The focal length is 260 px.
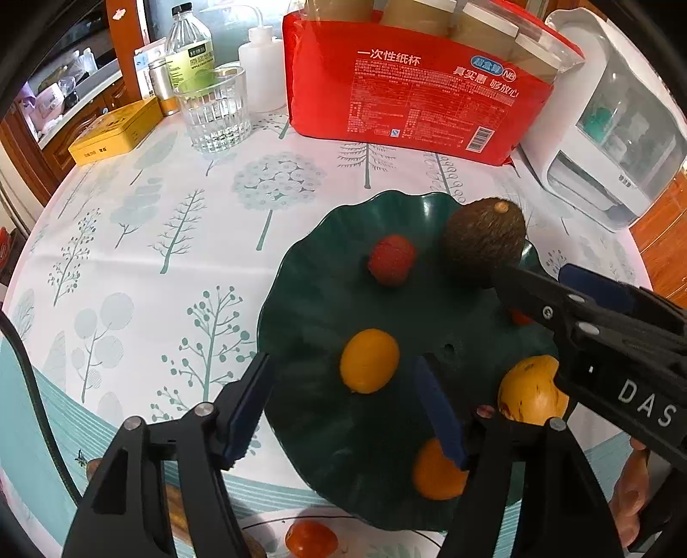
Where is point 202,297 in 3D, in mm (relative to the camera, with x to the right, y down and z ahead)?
(-102, 5, 174)

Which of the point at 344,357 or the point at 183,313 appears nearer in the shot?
the point at 344,357

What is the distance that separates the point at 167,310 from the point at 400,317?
0.170m

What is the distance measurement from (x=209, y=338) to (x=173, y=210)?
5.45 inches

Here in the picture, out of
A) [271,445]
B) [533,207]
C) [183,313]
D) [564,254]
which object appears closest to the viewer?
[271,445]

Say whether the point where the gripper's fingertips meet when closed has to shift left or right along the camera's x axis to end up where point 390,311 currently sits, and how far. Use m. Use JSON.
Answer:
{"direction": "right", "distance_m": 0.033}

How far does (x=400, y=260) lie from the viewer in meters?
0.163

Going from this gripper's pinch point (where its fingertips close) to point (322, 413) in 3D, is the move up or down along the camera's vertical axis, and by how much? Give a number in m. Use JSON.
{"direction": "down", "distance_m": 0.034}

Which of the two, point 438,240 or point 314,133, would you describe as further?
point 314,133

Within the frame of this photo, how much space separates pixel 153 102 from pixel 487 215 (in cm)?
48.1

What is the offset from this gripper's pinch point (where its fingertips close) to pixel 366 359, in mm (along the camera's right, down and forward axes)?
(13, 1, 5)

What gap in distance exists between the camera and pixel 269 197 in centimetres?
21.9

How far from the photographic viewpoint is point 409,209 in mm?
196

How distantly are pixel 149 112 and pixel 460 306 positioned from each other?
493mm

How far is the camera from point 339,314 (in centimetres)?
16.9

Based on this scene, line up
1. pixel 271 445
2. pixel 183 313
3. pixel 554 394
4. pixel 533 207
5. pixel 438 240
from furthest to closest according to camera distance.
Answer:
pixel 533 207
pixel 438 240
pixel 183 313
pixel 271 445
pixel 554 394

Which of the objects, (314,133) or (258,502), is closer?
(258,502)

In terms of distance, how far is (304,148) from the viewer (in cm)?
25.4

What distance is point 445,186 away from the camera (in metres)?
0.245

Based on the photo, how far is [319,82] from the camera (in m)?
0.188

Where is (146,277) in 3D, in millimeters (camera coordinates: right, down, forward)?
(-164, -11, 177)

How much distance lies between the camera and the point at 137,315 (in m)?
0.163

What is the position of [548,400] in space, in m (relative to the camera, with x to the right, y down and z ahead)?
(0.117, 0.062, 0.106)

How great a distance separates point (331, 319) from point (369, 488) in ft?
0.348

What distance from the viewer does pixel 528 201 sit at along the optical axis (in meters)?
0.255

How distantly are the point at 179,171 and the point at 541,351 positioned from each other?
394mm

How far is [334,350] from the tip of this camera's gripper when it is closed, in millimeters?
29
